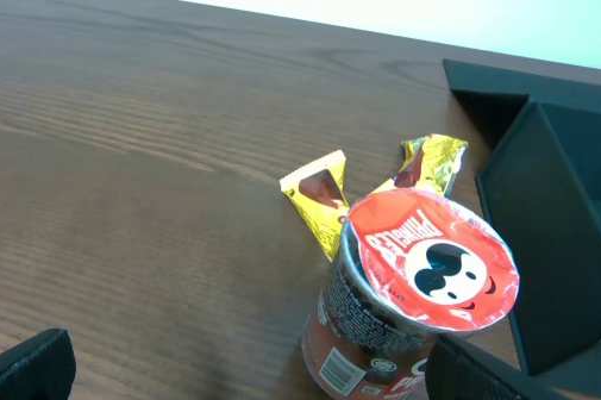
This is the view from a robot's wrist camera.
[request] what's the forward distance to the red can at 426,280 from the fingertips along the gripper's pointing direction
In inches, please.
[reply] approx. 2 inches
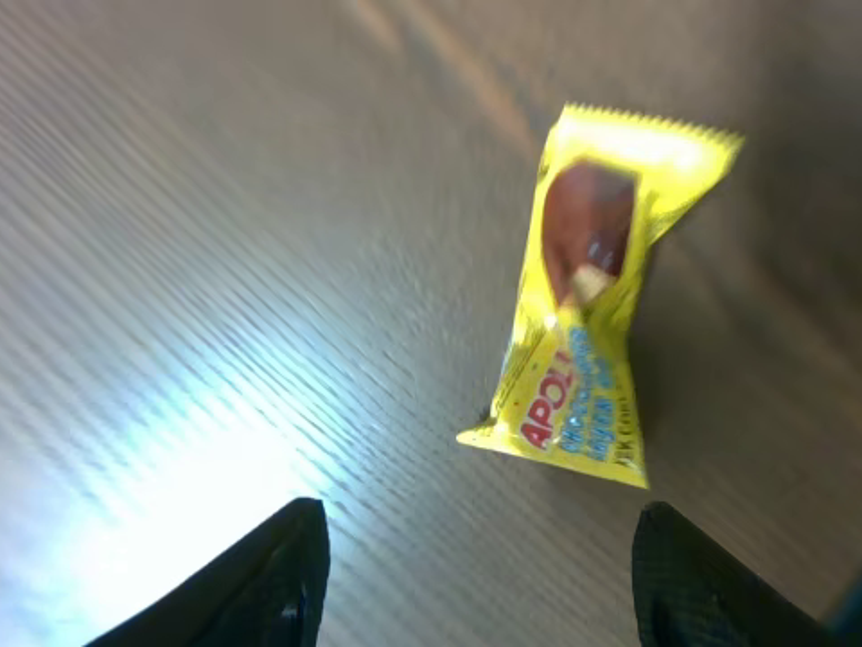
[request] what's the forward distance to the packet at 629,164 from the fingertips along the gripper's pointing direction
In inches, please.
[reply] approx. 4 inches
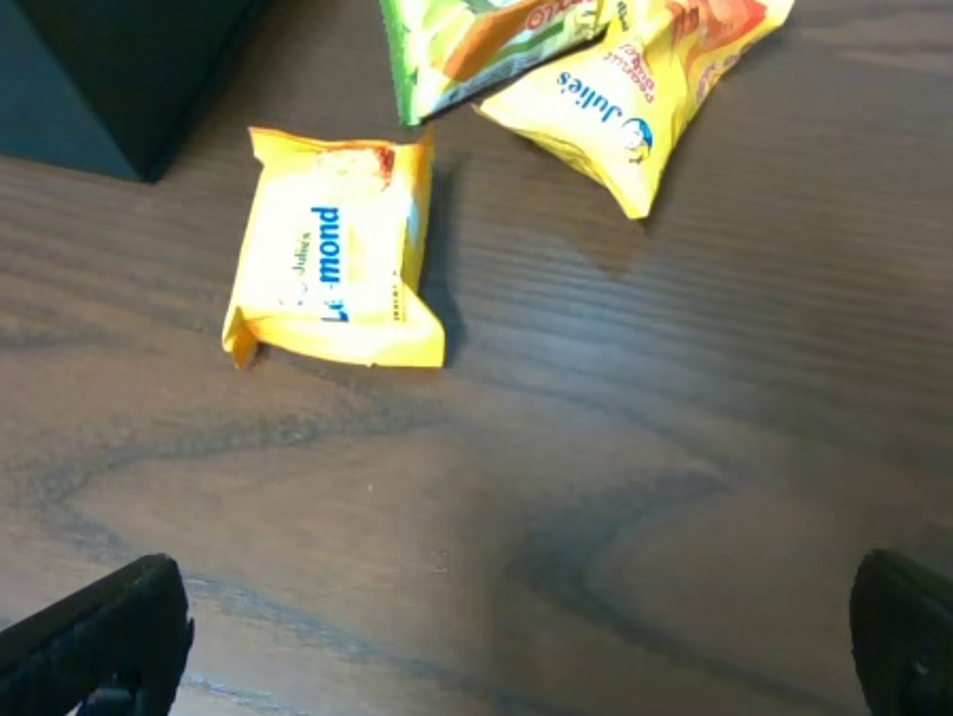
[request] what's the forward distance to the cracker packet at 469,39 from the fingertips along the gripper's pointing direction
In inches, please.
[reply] approx. 7 inches
